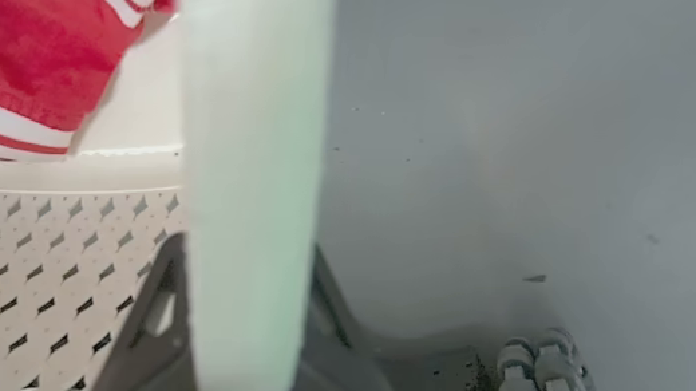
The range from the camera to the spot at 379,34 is 44.3 cm.
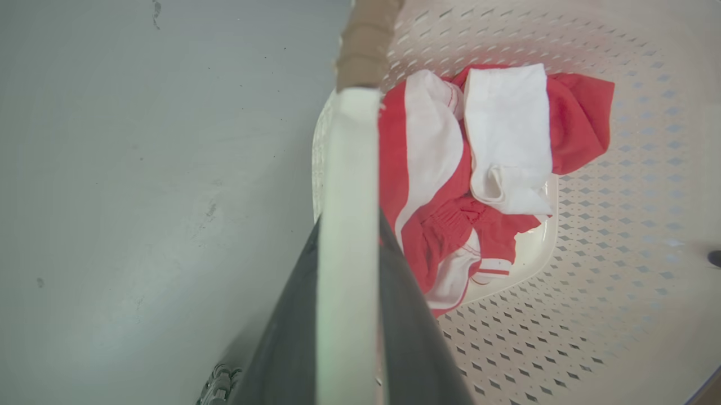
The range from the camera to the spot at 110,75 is 36.8 cm.
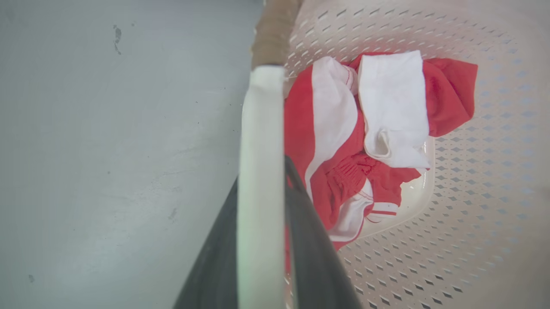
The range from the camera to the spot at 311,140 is 16.4 cm.
